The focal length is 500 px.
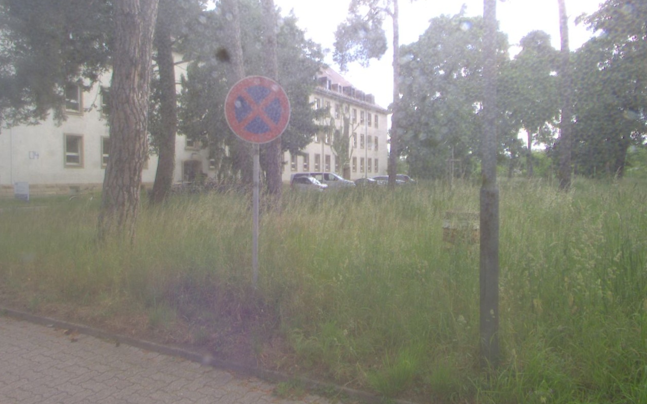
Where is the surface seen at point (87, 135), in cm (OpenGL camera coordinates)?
(-1637, 446, -3332)

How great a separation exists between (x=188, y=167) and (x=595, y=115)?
35508 millimetres

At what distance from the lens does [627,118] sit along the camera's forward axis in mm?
43618

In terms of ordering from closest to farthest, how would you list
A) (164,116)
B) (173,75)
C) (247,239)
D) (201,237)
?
(201,237)
(247,239)
(164,116)
(173,75)

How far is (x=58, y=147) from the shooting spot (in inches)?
1235

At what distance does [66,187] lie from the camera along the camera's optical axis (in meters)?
31.9

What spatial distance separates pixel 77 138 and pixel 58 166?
2650 millimetres

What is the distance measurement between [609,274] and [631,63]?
1801 inches

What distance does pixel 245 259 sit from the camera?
5722 millimetres

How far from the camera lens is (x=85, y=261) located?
539cm

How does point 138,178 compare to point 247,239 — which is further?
point 138,178

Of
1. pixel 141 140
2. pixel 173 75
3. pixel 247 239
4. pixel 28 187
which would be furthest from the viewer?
pixel 28 187

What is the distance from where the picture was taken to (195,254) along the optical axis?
5.08m

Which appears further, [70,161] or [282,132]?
[70,161]

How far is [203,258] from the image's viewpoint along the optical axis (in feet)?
16.0

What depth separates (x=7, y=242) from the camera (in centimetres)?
635

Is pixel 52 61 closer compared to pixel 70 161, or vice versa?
pixel 52 61

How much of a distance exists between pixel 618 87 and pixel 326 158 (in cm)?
3524

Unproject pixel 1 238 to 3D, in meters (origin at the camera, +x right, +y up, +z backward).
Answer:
(-4.41, -0.49, -6.52)

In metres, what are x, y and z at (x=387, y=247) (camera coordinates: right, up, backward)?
(0.56, -0.39, -4.53)

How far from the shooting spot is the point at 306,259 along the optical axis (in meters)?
5.16

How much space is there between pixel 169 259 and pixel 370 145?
7611cm

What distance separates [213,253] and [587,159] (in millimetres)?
47693
